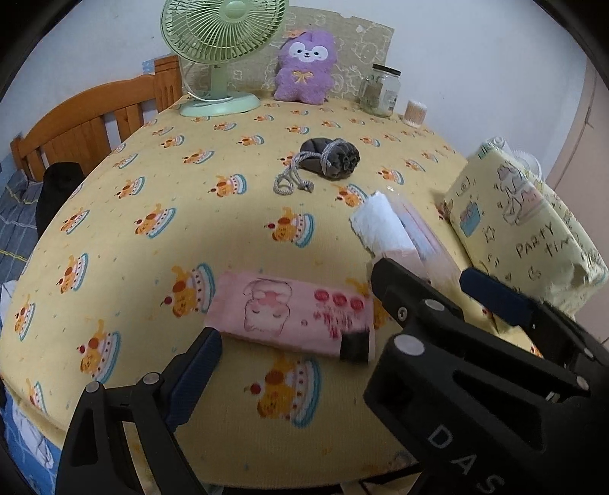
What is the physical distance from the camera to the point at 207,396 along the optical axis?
9.5cm

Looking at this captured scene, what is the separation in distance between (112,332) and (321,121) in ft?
1.378

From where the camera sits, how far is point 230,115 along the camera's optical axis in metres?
0.349

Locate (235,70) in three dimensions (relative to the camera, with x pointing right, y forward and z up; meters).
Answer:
(-0.190, 0.437, 0.520)

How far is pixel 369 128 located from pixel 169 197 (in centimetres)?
37.3

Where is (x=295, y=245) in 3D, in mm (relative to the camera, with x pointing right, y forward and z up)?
(-8, 166, 15)

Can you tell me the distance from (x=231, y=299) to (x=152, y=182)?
0.175 meters

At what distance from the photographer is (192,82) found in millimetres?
437

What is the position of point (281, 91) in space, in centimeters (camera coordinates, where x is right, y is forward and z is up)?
(-5.8, 42.9, 40.2)

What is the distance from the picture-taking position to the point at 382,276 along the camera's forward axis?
0.103 meters

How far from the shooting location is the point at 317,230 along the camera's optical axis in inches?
7.00

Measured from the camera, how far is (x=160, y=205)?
0.574 ft

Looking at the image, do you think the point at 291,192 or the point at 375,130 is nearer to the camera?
the point at 291,192

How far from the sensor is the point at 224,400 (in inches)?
3.76

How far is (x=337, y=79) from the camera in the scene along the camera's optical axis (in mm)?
488

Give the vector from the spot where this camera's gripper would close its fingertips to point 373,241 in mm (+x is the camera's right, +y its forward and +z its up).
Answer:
(48, 32, 52)

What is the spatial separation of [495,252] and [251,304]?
18.8 centimetres

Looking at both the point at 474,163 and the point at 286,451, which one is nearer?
the point at 286,451

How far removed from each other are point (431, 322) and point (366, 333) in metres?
0.065

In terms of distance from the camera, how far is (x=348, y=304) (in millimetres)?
132

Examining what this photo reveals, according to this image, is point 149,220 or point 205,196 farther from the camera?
point 205,196

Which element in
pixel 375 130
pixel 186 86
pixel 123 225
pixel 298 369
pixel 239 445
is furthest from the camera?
pixel 186 86

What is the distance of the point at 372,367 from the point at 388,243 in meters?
0.081

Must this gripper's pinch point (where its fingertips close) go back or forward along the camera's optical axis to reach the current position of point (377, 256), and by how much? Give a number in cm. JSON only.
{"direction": "forward", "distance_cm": 2.8}

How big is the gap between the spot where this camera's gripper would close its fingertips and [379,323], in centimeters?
4.4

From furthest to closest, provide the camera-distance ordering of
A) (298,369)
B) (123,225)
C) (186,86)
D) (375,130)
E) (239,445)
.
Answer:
(186,86), (375,130), (123,225), (298,369), (239,445)

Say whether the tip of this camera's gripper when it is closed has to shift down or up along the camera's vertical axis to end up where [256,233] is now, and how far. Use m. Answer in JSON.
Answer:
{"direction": "up", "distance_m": 0.058}
